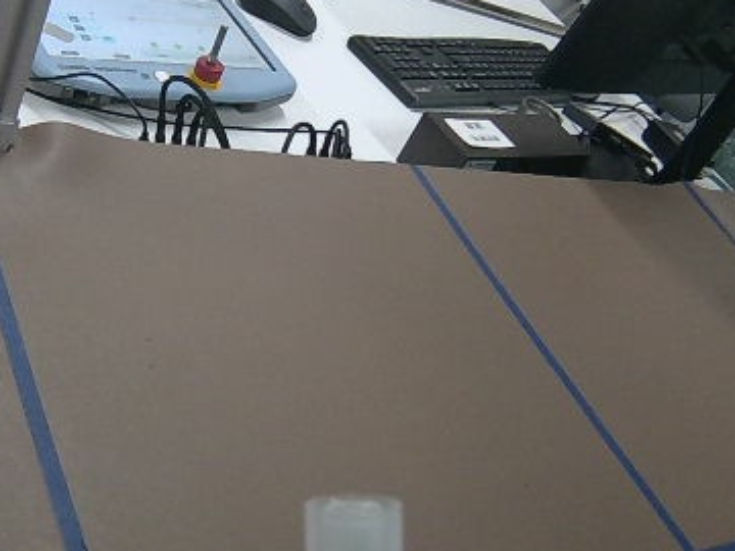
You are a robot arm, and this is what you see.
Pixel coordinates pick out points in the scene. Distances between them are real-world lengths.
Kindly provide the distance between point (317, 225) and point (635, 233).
40.8 cm
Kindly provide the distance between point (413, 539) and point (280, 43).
73.8 cm
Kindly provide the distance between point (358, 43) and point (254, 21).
14.4 cm
